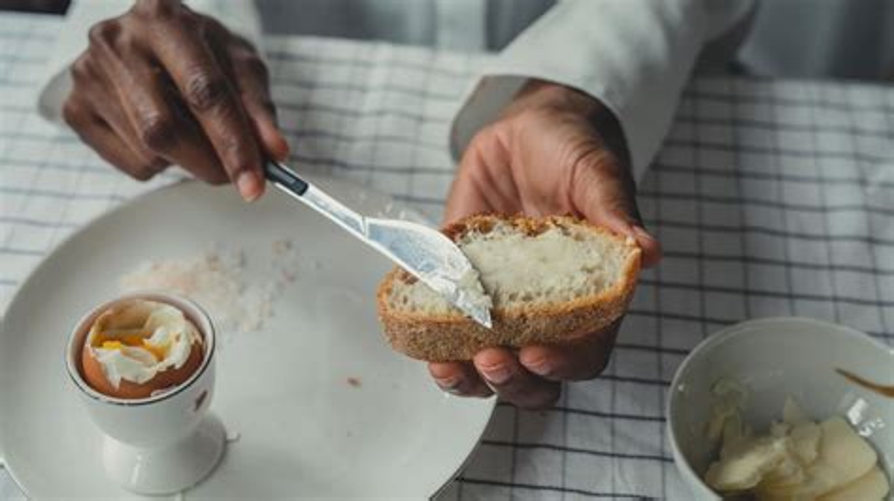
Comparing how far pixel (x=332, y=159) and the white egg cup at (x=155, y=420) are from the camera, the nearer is the white egg cup at (x=155, y=420).
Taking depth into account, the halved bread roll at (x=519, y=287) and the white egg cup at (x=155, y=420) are 0.15 meters apart.
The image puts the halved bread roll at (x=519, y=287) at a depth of 0.62 meters.
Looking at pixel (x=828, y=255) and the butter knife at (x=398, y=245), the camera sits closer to the butter knife at (x=398, y=245).
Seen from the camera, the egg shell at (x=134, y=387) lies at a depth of 0.61 meters.
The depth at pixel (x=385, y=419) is 0.68 meters.
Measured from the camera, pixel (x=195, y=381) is 0.62 meters away.
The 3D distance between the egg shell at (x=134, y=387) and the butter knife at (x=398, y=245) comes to 0.12 meters.
